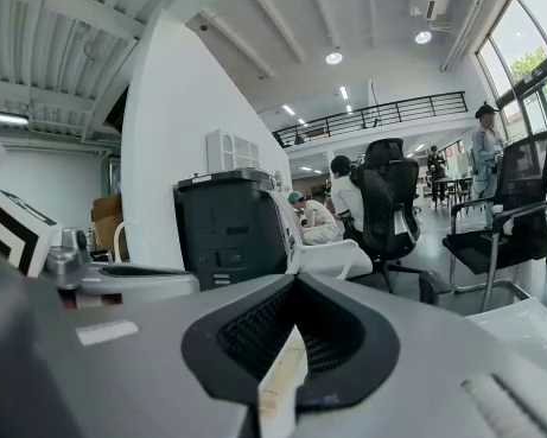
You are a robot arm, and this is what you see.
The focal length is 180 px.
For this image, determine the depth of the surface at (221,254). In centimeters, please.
99.9
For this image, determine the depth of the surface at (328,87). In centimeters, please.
481.5
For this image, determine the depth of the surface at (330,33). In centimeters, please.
335.0
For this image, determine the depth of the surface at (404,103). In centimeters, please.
384.7
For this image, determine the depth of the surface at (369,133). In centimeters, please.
450.4
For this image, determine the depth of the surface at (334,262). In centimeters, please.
91.5
